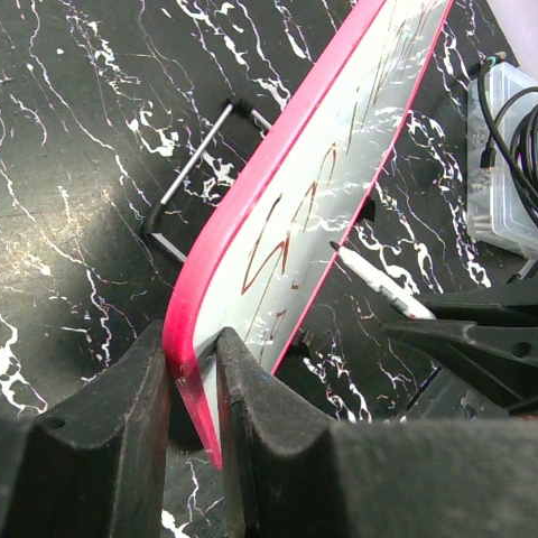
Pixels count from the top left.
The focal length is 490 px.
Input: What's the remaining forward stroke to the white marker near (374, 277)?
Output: ~0.083m
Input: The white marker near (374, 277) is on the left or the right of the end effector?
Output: Right
